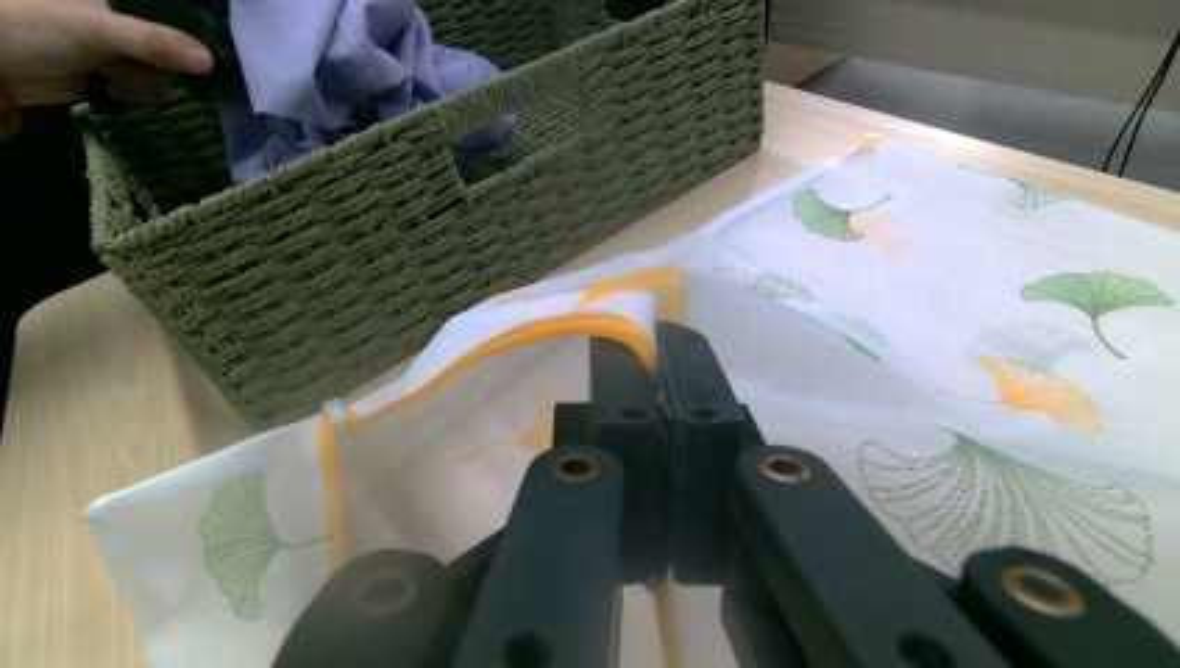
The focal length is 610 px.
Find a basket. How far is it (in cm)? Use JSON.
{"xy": [418, 251], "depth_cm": 31.3}
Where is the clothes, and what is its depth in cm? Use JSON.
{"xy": [335, 65], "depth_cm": 35.0}
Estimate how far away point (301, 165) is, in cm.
26.2
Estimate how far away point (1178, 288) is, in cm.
27.7
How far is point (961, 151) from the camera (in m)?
0.389
